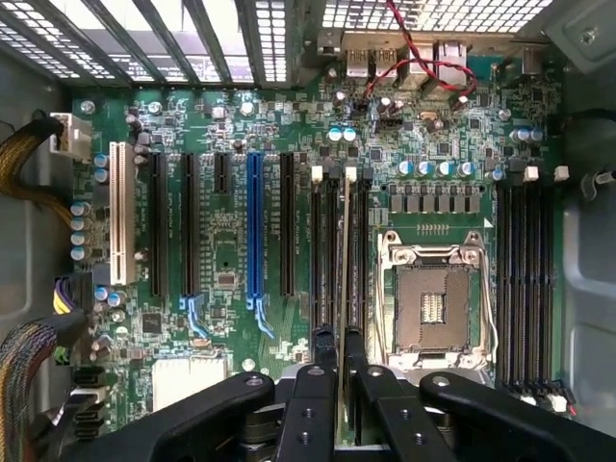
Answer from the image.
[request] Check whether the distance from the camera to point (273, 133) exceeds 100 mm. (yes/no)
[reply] Yes.
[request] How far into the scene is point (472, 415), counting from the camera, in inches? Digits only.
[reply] 3.6
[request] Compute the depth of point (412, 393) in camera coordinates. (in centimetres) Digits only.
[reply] 10.2
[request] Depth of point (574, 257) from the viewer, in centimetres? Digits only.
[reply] 25.1
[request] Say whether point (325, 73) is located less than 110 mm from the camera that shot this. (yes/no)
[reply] No.
